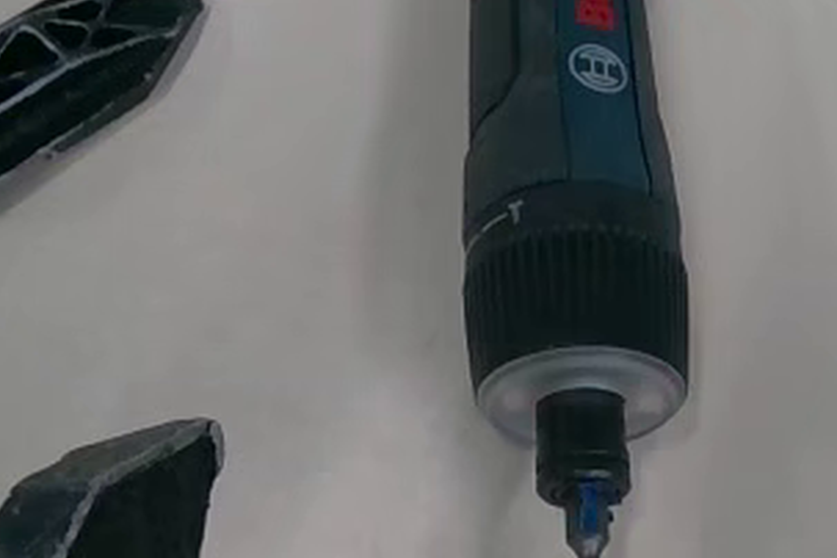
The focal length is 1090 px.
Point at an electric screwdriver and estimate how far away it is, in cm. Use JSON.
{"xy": [575, 120], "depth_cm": 17.4}
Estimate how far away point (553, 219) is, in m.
0.162
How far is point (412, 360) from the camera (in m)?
0.179
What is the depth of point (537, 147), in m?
0.171
